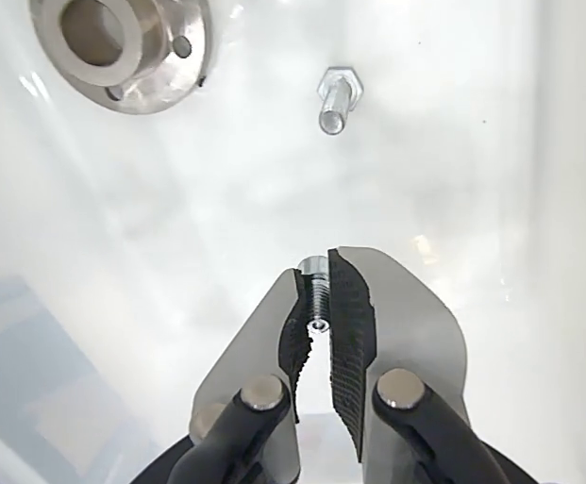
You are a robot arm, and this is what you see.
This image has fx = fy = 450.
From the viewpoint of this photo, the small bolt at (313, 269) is 12.9 cm away.
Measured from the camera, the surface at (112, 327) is 24.6 cm away.
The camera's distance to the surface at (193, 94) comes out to 17.1 cm.
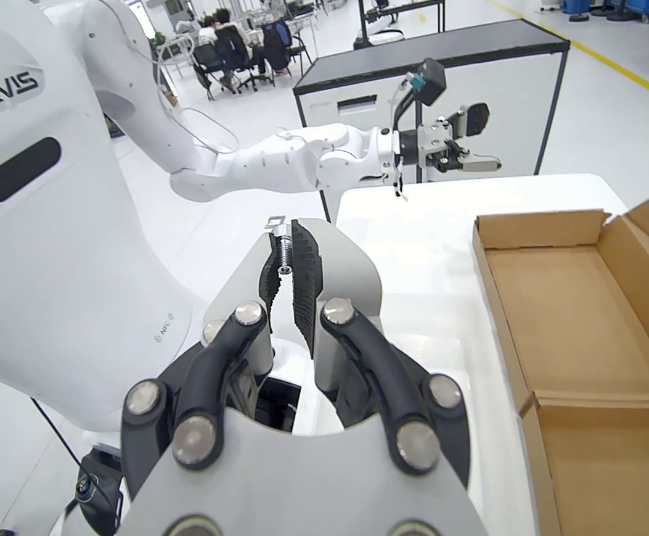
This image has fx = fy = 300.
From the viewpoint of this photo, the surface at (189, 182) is 55.1 cm away.
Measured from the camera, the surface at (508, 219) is 53.1 cm away.
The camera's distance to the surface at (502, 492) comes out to 34.0 cm.
